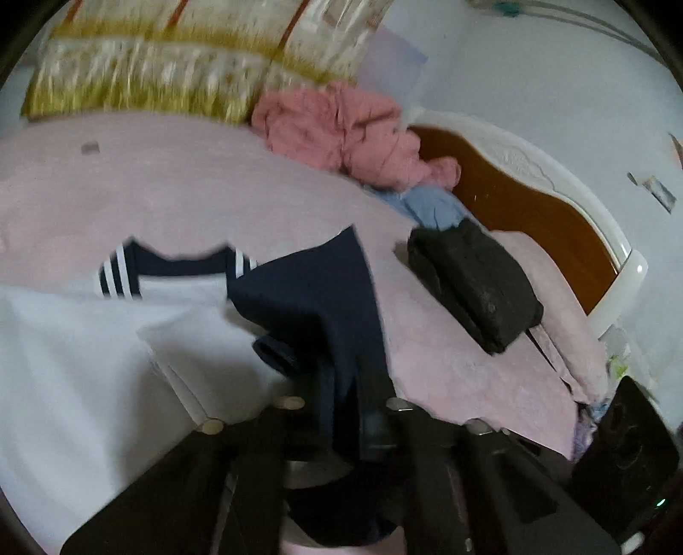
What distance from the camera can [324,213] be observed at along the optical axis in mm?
530

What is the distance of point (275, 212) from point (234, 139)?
1.584 feet

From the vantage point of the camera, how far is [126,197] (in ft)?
0.932

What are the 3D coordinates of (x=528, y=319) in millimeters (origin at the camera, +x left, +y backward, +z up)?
(-376, -423, -69)

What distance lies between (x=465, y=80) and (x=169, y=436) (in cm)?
167.6

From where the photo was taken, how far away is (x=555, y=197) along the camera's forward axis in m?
0.718

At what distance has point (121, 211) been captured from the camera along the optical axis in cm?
25.9

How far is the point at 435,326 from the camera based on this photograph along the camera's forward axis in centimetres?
37.7

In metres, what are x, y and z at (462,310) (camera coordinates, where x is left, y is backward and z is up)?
(-0.209, -0.411, -0.043)

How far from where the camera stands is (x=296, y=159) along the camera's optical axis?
794mm

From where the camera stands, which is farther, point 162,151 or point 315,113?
point 315,113

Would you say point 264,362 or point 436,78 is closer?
point 264,362

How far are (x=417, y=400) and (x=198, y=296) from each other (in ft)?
0.795

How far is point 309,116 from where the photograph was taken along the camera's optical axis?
826 millimetres

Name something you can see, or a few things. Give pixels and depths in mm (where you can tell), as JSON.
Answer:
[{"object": "folded dark garment", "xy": [474, 286], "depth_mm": 398}, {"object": "white shirt", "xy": [86, 342]}, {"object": "striped navy collar", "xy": [124, 273], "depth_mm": 180}, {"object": "pink bed", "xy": [171, 179], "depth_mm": 373}, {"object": "navy sleeve", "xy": [316, 299]}, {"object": "crumpled pink quilt", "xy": [350, 132], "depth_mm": 827}]

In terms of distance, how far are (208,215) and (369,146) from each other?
2.086ft

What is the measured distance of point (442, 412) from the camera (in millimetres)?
245

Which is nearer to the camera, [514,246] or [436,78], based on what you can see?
[514,246]
